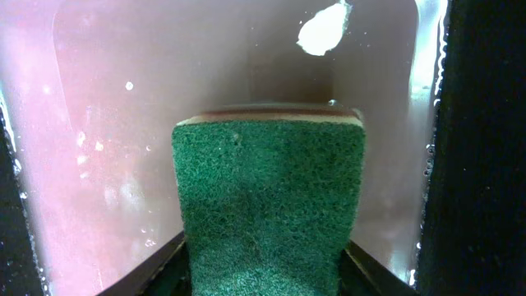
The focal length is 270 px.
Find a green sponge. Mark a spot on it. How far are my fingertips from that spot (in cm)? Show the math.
Where the fingertips would meet: pixel (260, 244), depth ≈ 9.5 cm
Green sponge: pixel (269, 172), depth ≈ 7.5 cm
Ahead = object depth - fingertip depth = 7.5 - 9.5 = -2.0 cm
Right of the fingertips ≈ 0.3 cm
Down from the fingertips ≈ -2.8 cm
Total distance = sqrt(ahead^2 + right^2 + down^2) = sqrt((-2.0)^2 + 0.3^2 + (-2.8)^2) = 3.5 cm
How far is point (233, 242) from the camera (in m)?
0.082
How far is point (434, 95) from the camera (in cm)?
9.2
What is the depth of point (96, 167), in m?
0.114
